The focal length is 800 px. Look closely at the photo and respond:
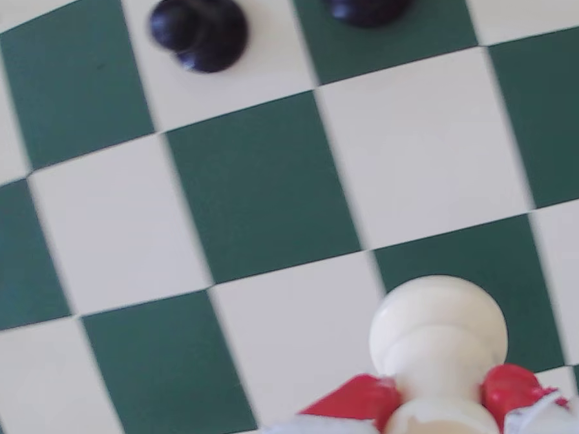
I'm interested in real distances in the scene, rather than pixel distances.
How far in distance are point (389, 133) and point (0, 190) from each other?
9.7cm

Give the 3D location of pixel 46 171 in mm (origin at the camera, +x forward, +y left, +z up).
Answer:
(184, 60, 11)

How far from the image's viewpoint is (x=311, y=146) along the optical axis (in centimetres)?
17.4

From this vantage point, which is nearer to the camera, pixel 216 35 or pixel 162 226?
pixel 216 35

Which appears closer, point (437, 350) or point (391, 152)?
point (437, 350)

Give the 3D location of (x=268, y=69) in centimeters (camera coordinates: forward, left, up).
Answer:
(17.3, 0.5, 3.2)

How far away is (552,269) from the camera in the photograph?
17.1 cm

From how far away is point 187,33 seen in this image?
14.6cm

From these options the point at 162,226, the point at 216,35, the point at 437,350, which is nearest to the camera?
the point at 437,350

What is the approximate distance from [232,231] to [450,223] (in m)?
0.048

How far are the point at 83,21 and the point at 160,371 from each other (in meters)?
0.086

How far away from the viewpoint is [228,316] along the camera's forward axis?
183mm

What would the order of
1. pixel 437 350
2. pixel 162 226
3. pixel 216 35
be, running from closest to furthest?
1. pixel 437 350
2. pixel 216 35
3. pixel 162 226

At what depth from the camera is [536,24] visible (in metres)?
0.163

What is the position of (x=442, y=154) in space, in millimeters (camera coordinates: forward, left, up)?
(171, -33, 14)

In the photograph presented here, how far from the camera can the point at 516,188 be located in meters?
0.169

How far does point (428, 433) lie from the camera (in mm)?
95

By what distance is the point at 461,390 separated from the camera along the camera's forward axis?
10.2 cm

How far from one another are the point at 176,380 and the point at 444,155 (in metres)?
0.083

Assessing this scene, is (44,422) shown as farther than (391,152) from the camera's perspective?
Yes

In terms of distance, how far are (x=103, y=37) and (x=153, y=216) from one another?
4.4cm

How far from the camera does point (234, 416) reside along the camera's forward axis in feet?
0.615

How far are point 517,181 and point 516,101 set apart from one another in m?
0.018
